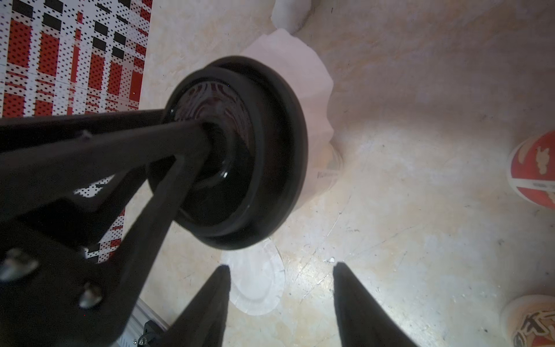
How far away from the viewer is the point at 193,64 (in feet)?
1.223

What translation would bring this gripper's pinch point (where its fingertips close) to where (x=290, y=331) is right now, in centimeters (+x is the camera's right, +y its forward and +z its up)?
(1.4, 17.0, -15.5)

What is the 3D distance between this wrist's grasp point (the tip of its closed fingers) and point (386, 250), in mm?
172

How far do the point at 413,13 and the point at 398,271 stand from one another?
0.856 feet

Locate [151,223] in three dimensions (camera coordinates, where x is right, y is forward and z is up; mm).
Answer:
(-50, 75, -19)

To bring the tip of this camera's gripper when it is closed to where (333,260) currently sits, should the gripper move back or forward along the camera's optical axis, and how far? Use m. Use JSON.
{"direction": "forward", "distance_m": 0.147}

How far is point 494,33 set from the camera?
180 mm

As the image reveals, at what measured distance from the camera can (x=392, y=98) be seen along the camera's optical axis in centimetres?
21.7

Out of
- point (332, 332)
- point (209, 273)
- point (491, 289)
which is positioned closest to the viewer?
point (491, 289)

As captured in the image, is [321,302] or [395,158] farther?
[321,302]

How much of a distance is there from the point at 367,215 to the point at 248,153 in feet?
0.634

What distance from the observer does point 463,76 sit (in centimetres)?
18.9

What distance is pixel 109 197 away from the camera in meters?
0.103

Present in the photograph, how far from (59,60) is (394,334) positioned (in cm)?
61.5

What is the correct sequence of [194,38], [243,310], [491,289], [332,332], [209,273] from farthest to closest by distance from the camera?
[194,38] > [209,273] > [243,310] > [332,332] > [491,289]

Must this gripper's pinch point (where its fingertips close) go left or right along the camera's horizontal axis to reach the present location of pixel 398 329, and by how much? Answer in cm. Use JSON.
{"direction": "right", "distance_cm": 3.7}

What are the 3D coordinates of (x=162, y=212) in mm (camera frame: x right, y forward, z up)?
(-47, 78, -16)

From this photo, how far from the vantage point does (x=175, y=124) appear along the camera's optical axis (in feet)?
0.261

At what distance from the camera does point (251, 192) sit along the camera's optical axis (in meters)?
0.077

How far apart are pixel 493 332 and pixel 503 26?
0.260 m

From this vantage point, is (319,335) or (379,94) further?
(319,335)

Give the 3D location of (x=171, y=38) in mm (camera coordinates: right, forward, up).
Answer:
(-228, 408, 259)

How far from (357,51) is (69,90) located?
1.807ft

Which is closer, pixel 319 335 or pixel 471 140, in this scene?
pixel 471 140

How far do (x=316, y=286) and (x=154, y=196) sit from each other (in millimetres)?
237

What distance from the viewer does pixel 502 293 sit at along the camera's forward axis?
17.3 cm

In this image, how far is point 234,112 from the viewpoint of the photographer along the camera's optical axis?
0.082m
